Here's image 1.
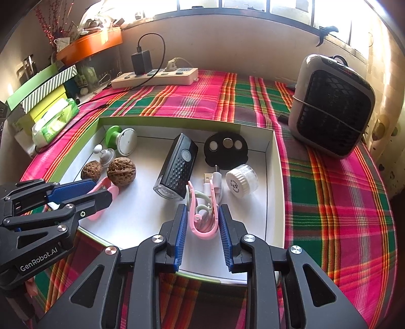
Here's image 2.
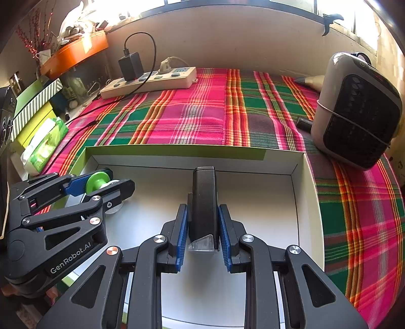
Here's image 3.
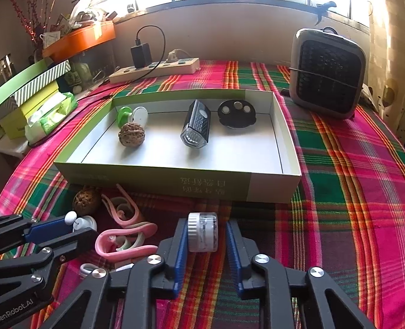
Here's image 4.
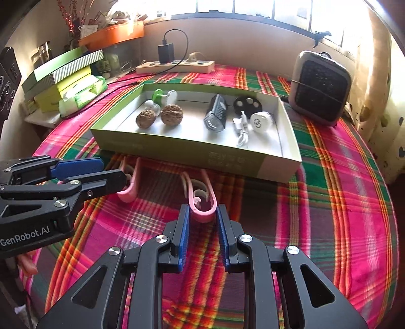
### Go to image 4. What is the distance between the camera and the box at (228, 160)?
Depth: 14.2 centimetres.

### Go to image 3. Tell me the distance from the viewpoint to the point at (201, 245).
The depth is 10.4 centimetres.

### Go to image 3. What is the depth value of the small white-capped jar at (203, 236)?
It's 10.3 centimetres away.

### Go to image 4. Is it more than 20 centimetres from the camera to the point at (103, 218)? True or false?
False

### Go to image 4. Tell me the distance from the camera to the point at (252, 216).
Roughly 12.9 centimetres.

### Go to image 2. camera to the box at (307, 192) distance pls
That's 10.3 centimetres.

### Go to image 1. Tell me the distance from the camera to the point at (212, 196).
It's roughly 12.4 centimetres from the lens.

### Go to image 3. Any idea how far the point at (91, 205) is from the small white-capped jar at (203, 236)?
About 10.2 centimetres apart.

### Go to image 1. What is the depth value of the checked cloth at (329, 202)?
Approximately 13.3 centimetres.

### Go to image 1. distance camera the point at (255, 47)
Around 32.7 centimetres.

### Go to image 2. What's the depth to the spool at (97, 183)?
The depth is 12.7 centimetres.

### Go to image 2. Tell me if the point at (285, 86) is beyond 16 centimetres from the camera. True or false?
True

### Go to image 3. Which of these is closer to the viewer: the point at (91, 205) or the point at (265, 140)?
Closer: the point at (91, 205)

